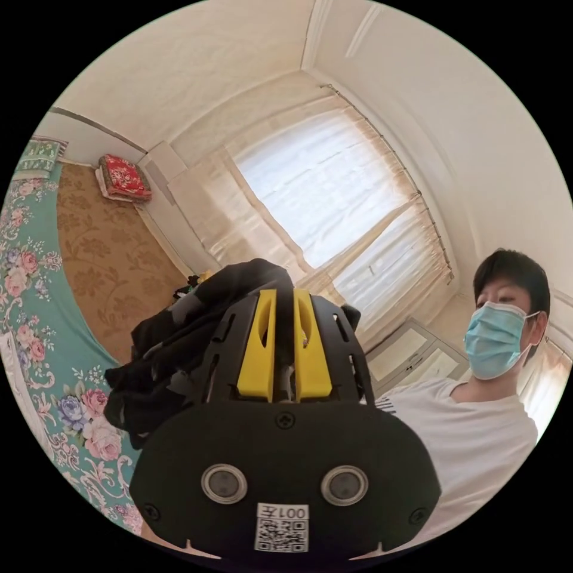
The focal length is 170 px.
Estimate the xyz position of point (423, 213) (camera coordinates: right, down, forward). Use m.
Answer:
(1.733, -0.987, 1.605)

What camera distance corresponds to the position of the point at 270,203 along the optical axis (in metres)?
1.425

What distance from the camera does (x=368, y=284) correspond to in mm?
1805

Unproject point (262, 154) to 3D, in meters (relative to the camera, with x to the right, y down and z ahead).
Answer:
(-0.250, -1.310, 1.291)

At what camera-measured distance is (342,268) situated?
1.689 m

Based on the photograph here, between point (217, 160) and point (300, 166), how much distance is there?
0.815 meters

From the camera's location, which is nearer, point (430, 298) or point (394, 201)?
point (394, 201)

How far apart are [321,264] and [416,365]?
1566 mm

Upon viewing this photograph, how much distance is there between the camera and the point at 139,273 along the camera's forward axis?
2.785 feet

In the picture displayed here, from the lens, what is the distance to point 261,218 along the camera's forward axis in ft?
4.766

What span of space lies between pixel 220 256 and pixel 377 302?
182.9cm

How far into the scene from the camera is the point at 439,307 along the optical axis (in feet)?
6.794

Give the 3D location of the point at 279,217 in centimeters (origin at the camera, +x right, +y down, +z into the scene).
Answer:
(-8.7, -67.8, 147.0)

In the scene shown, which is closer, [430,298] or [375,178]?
[375,178]

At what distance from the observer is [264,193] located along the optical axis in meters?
1.393

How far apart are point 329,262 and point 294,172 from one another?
0.955 metres

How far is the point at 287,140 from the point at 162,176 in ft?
4.341

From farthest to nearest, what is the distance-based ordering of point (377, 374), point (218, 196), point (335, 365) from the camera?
point (377, 374)
point (218, 196)
point (335, 365)

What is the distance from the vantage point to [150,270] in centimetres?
96.1

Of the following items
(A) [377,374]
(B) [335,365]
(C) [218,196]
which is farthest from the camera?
(A) [377,374]

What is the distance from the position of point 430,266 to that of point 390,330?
1.073 metres

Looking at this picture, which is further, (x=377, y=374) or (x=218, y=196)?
(x=377, y=374)

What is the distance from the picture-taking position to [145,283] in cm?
86.2
